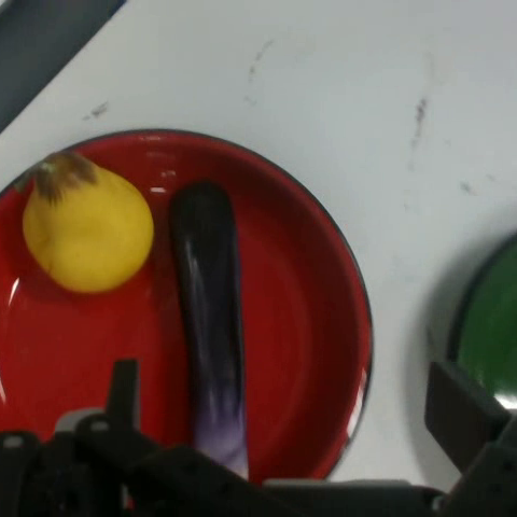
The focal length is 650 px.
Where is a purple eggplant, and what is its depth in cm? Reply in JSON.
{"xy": [209, 312], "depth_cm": 36.8}
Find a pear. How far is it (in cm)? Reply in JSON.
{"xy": [91, 226], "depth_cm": 36.0}
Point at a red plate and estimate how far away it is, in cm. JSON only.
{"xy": [293, 260], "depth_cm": 39.4}
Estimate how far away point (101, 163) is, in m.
0.400
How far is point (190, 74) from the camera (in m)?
0.446
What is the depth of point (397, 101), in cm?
44.0
